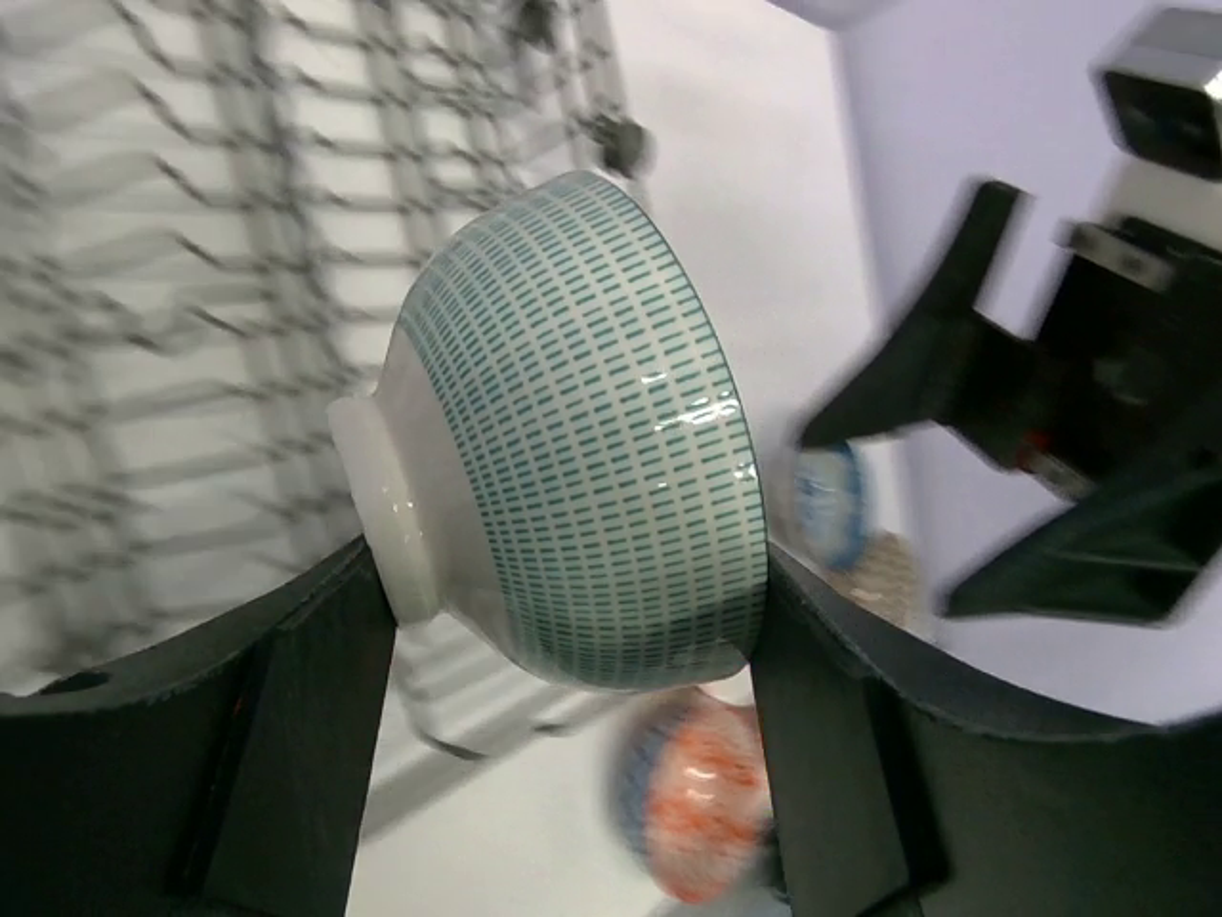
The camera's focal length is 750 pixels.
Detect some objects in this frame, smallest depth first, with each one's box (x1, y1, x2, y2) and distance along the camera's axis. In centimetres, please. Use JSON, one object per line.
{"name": "metal dish rack", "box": [0, 0, 647, 831], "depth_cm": 33.6}
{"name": "orange and white bowl", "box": [634, 692, 771, 904], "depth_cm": 51.6}
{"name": "blue and white cup", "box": [792, 443, 871, 571], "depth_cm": 66.3}

